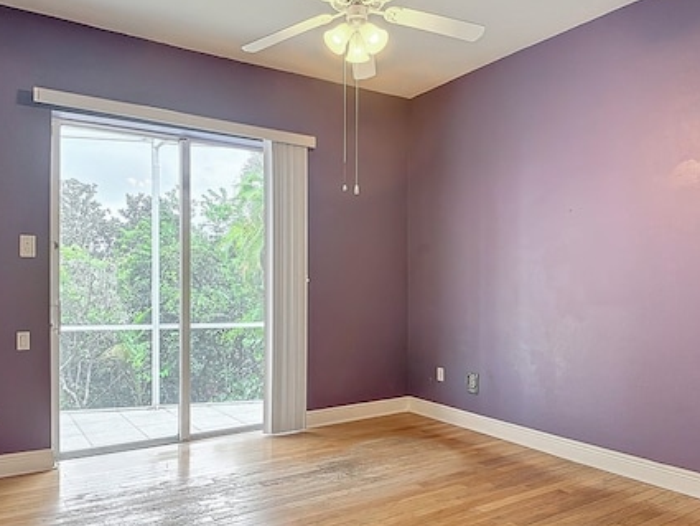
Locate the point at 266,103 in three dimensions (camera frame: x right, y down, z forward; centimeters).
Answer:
(-64, -121, 447)

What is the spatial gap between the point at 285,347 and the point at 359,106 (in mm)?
2099

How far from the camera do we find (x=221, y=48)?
4107mm

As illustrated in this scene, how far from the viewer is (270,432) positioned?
4.37 m

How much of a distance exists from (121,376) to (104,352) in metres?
0.21

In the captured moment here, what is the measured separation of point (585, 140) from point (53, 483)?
379 centimetres

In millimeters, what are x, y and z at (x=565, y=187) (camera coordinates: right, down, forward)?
(1417, -497, 3868)

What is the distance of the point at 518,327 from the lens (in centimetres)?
420

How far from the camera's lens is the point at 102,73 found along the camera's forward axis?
3.80 meters

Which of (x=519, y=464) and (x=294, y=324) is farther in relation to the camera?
(x=294, y=324)

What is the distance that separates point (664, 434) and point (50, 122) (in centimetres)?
408

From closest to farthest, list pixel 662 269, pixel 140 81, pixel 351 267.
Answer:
pixel 662 269 < pixel 140 81 < pixel 351 267

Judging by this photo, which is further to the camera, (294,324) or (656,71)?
(294,324)

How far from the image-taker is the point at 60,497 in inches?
121

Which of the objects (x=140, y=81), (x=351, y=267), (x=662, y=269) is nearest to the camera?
(x=662, y=269)

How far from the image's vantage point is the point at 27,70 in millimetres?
3554

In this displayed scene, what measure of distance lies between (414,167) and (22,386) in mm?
3399

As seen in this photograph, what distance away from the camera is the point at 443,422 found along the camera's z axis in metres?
4.72

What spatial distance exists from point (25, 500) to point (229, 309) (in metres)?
1.84

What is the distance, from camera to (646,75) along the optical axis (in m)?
3.41

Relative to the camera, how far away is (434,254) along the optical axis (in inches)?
194

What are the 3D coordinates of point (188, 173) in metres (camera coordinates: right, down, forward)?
(-1.17, -0.64, 4.23)
